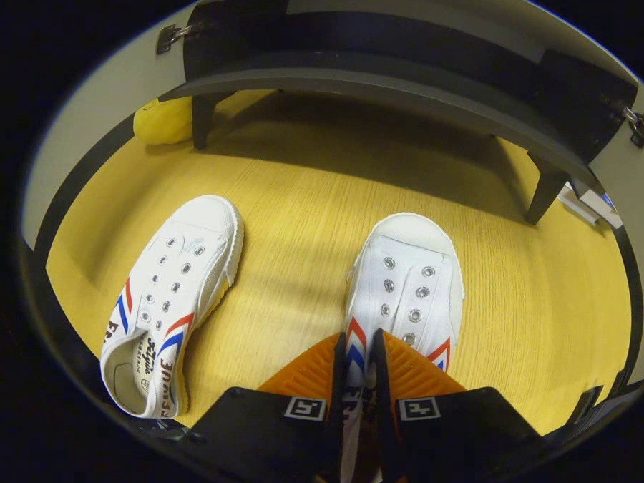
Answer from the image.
Depth comparison between the spot at pixel (350, 411) and the spot at pixel (221, 127): which is farther?
The spot at pixel (221, 127) is the more distant one.
How much extra distance from the camera does the desk located at (304, 187) have compared with the spot at pixel (396, 373)? Use inches.
Approximately 5.2in.
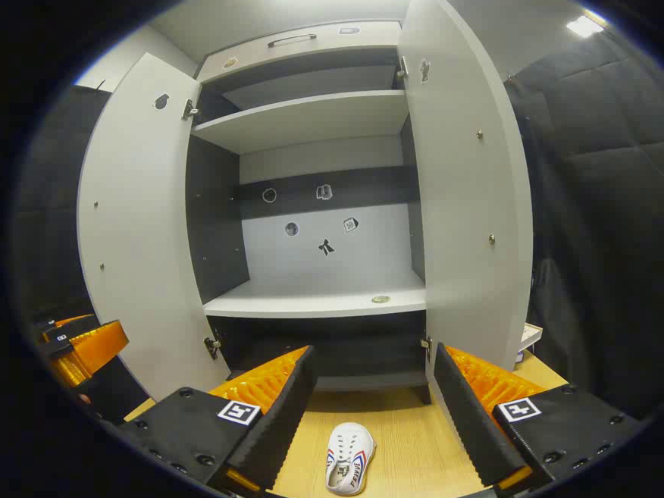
Depth comparison between the spot at pixel (349, 114) and the spot at pixel (484, 290): which is farther?
The spot at pixel (349, 114) is the more distant one.
How much extra distance from the camera does the cabinet located at (316, 299) have compared with the spot at pixel (465, 285)? Use inches.
Approximately 9.6in.
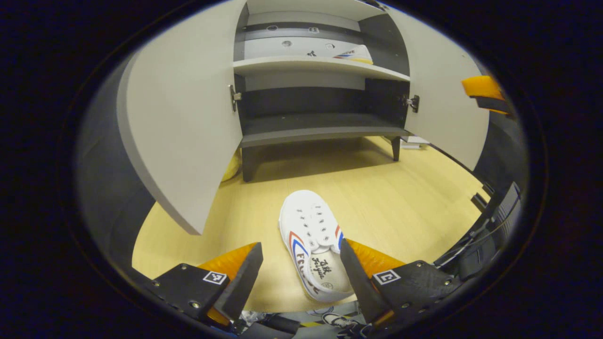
Depth comparison between the shoe cabinet located at (320, 127) and the pale wooden floor located at (400, 207): which is farther?
The shoe cabinet is the more distant one.
How much extra distance from the camera does the spot at pixel (267, 191) have compared with the spot at pixel (227, 81)? Use inches.
Approximately 5.1in.
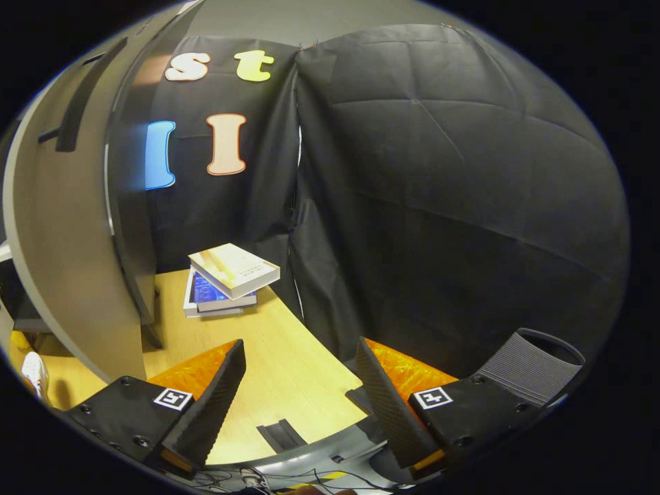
Depth comparison between the spot at pixel (361, 285) and the spot at pixel (409, 364): which is farther?
The spot at pixel (361, 285) is the more distant one.
How much extra distance from the camera does the spot at pixel (307, 321) have compared with the spot at pixel (438, 257)? Use inches.
Approximately 18.1in.
